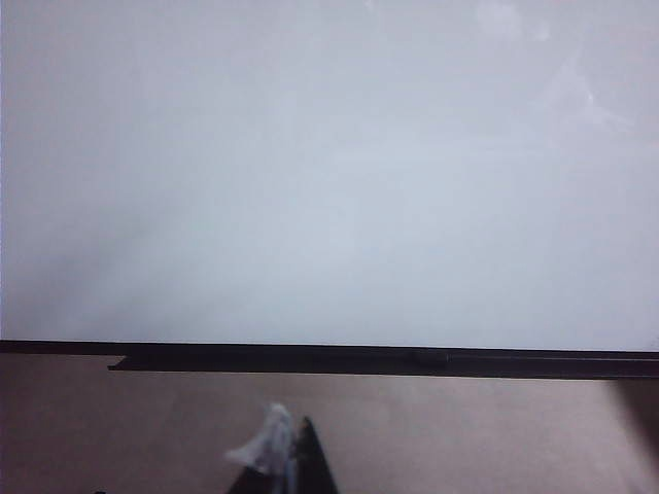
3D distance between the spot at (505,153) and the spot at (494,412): 1121 mm.
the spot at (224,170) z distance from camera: 404 mm.
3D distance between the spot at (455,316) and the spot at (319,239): 152 mm.
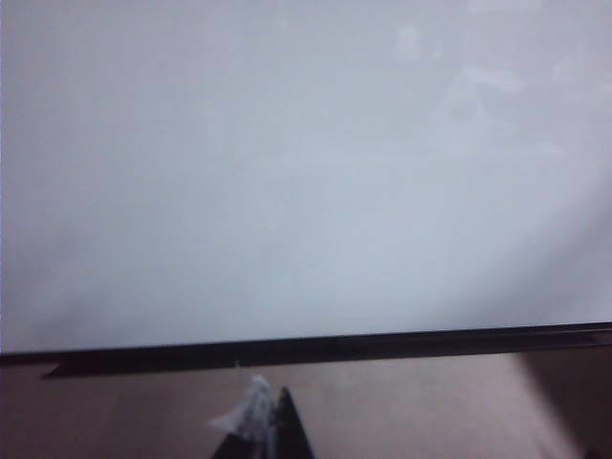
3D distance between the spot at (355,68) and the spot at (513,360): 1359 mm.
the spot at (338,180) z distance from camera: 411 mm.
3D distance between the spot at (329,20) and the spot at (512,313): 358 mm.
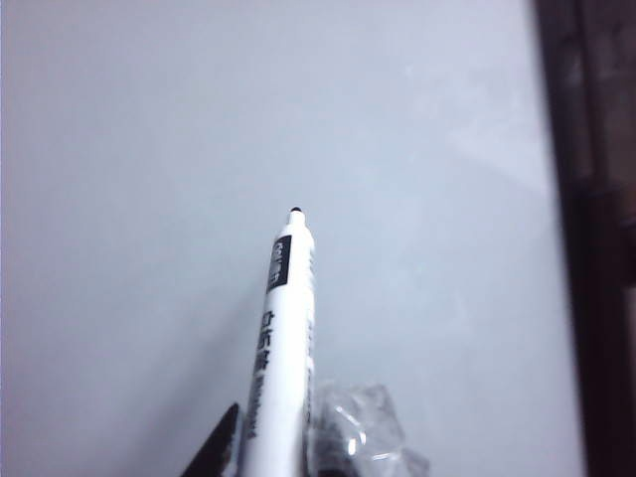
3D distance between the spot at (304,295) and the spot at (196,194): 239 mm.
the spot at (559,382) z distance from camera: 359 mm.
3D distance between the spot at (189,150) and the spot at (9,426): 315 mm.
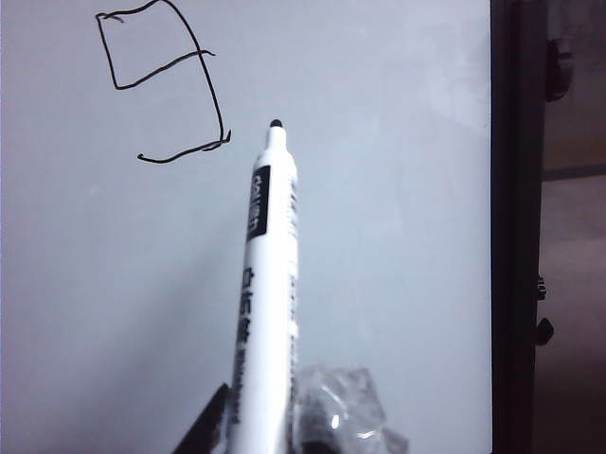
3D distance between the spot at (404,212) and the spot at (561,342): 1533 mm.
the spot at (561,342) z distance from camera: 1595 mm.
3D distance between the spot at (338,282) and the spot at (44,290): 310 mm.
